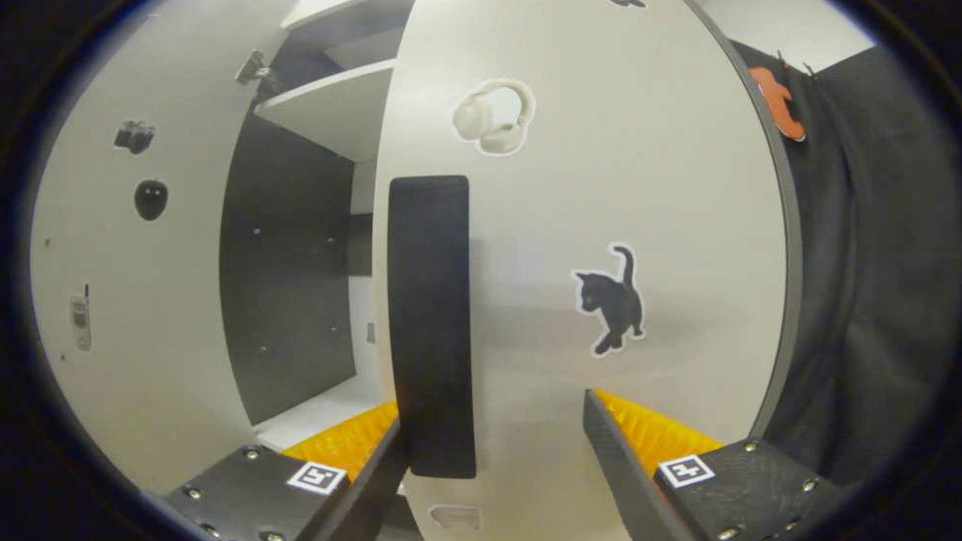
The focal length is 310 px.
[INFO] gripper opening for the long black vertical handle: 1.2 inches
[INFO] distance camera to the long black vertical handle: 4.5 inches
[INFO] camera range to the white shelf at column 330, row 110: 11.4 inches
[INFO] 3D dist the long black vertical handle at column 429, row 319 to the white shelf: 13.5 inches
